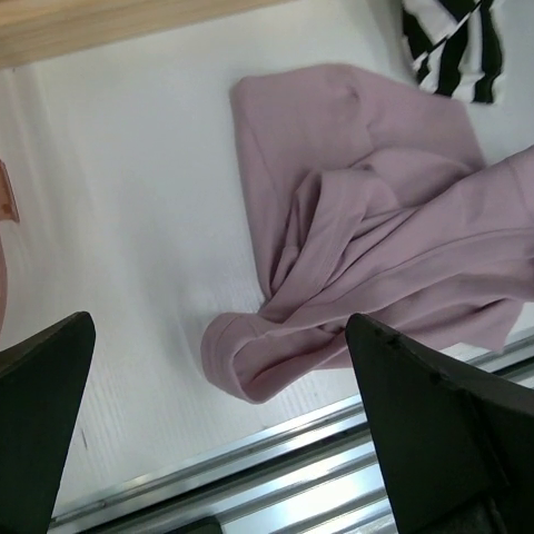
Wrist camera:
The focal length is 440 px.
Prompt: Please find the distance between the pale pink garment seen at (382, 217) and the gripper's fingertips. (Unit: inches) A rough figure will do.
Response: Estimated at 9 in.

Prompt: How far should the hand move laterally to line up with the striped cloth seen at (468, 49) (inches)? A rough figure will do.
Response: 8 in to the right or so.

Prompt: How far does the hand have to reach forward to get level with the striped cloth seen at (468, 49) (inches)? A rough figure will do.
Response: 12 in.

